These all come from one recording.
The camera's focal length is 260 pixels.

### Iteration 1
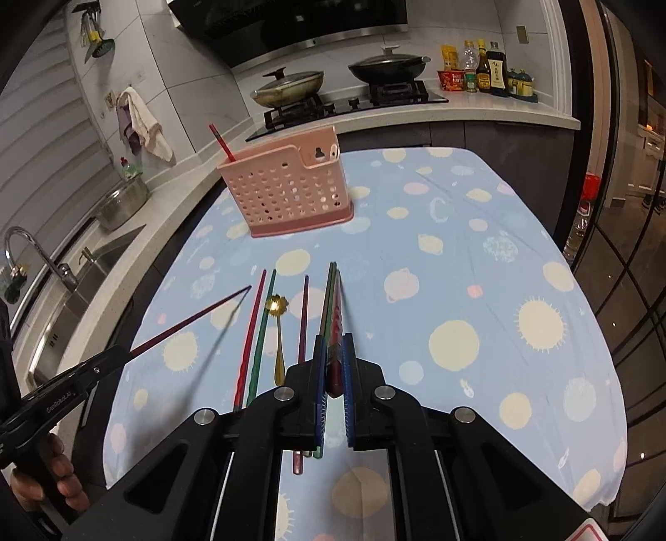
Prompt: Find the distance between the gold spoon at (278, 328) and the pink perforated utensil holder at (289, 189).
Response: 0.205 m

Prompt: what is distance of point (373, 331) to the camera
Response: 0.262 m


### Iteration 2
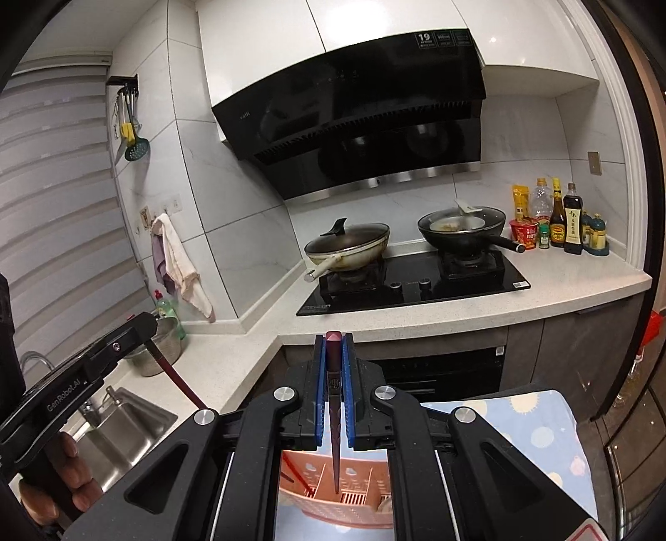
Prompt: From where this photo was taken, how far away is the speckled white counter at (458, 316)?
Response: 0.607 m

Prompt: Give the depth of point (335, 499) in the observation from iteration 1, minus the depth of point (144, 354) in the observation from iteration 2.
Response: -0.485 m

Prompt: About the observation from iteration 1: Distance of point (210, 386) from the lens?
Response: 0.257 m


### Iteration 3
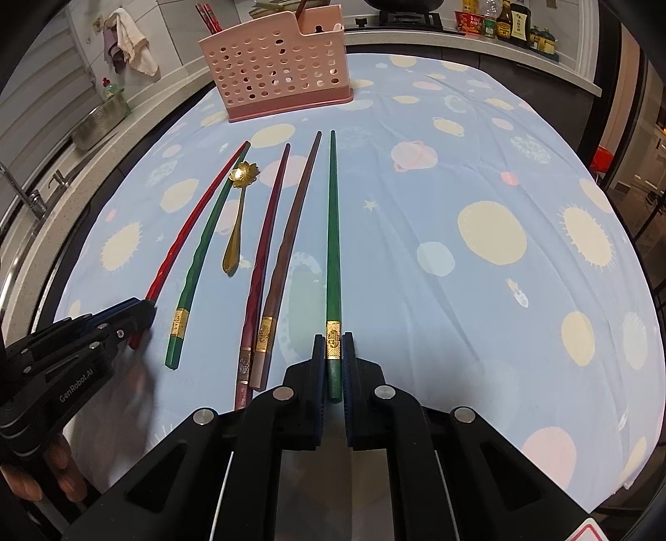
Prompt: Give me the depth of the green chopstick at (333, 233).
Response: 0.163 m

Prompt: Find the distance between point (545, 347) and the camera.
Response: 0.104 m

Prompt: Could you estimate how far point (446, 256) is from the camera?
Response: 0.143 m


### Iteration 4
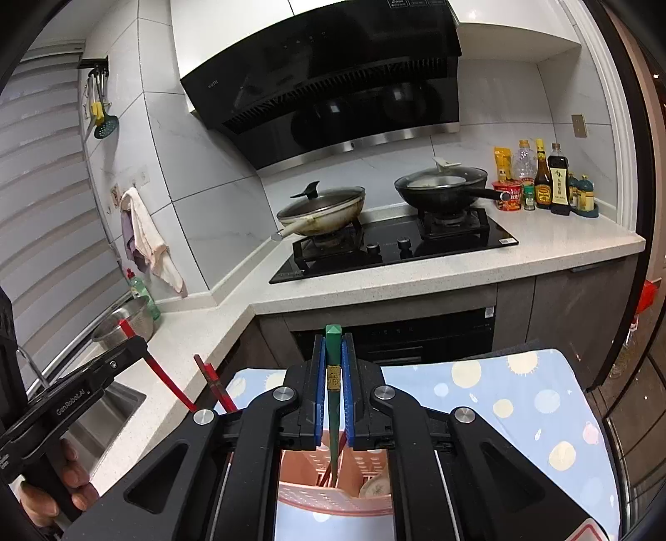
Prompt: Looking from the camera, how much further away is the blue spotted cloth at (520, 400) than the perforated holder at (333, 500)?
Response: 0.101 m

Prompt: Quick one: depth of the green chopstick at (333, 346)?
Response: 0.113 m

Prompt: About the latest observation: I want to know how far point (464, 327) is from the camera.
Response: 0.632 m

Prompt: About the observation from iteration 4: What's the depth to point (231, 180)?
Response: 0.913 m

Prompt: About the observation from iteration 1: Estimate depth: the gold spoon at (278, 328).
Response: 0.294 m

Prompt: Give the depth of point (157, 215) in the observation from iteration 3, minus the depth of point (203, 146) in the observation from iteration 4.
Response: -0.540 m

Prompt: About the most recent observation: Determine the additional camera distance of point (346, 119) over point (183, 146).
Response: 0.172 m

